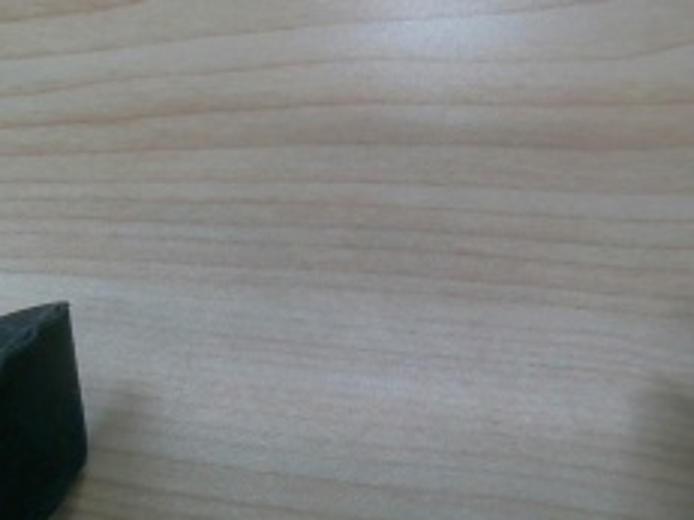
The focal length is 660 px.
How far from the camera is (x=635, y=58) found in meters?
0.131

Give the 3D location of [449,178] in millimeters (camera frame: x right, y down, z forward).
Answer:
(18, -14, 117)

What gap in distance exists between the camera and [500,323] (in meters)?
0.104

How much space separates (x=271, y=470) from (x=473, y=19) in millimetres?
98

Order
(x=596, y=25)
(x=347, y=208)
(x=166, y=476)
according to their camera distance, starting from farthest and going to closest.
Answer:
(x=596, y=25), (x=347, y=208), (x=166, y=476)

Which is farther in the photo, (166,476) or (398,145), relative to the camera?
(398,145)

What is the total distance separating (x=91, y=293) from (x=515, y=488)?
73mm

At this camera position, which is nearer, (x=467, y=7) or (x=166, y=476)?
(x=166, y=476)

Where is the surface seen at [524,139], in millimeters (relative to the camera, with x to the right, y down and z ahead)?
(33, -22, 121)

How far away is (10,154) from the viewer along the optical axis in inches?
4.72

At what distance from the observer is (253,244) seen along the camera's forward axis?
4.36 inches

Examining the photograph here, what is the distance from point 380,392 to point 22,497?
1.97 inches

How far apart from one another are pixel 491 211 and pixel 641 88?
43 millimetres

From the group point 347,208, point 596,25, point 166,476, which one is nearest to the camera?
point 166,476

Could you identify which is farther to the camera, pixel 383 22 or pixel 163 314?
pixel 383 22

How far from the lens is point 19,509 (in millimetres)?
69

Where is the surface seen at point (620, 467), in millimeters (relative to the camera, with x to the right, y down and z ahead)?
(40, 30, 93)

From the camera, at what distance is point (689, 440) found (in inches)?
3.74

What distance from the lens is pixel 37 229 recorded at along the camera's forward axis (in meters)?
0.112

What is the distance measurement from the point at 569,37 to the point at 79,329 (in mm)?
108

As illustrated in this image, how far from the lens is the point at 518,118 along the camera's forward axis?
0.406ft

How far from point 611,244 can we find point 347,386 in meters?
0.051

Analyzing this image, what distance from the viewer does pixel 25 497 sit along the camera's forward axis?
0.228 ft
